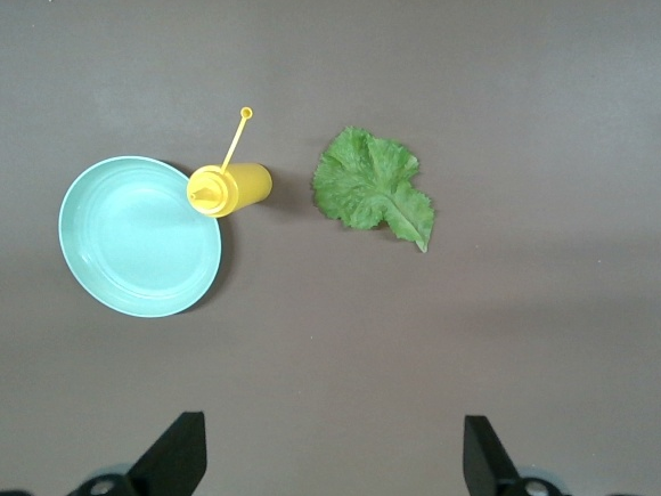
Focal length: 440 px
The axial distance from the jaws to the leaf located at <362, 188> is 38.1cm.
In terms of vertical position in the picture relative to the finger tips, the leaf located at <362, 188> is further up.
